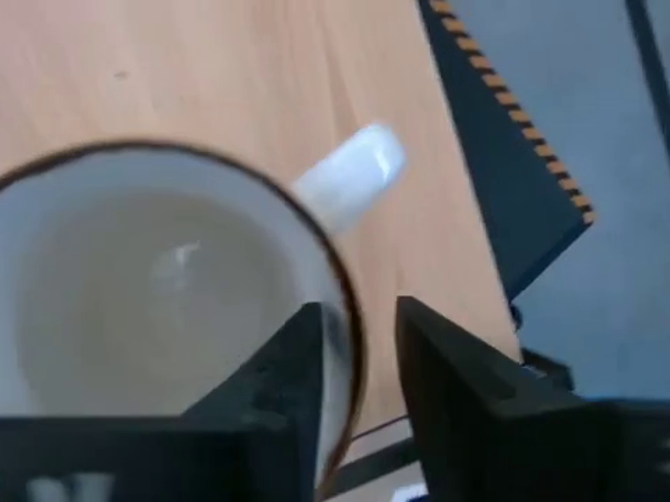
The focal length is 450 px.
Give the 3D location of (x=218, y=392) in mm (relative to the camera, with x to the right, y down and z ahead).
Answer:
(-17, 20, 63)

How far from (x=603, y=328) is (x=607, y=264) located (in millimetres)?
202

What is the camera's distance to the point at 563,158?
1.386 meters

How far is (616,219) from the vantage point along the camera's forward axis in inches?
57.12

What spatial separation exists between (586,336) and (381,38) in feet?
4.918

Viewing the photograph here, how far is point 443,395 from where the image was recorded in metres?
0.076

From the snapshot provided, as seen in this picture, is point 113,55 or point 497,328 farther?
point 497,328

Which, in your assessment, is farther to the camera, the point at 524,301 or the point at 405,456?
the point at 524,301

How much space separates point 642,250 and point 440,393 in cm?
169.3

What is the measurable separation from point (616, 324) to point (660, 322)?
16.2cm

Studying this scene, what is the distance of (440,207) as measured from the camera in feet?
0.759

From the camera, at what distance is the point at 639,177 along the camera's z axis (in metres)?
1.456

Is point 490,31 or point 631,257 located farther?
point 631,257

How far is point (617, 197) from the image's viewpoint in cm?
144.4

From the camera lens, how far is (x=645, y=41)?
4.682 feet

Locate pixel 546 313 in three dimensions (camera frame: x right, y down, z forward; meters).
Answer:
(0.641, 0.189, 1.422)

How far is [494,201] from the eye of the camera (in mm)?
1366
